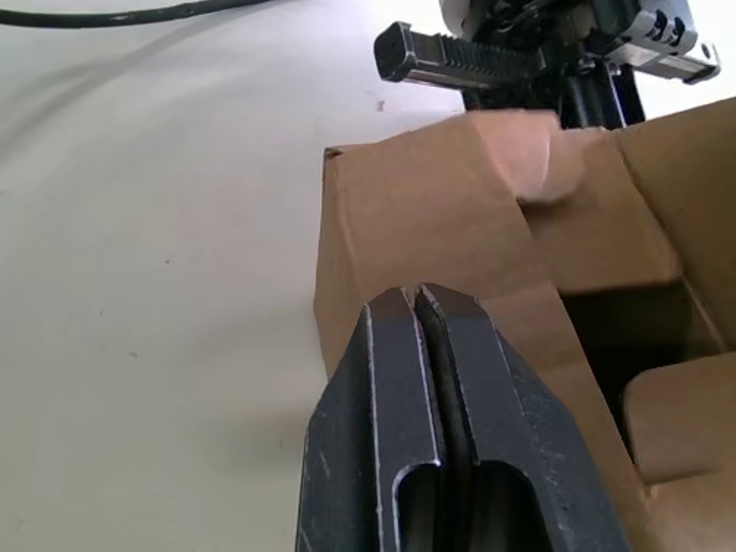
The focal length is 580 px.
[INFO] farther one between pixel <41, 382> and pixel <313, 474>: pixel <41, 382>
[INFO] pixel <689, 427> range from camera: 9 centimeters
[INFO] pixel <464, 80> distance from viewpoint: 16 centimeters
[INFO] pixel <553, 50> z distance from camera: 18 centimeters
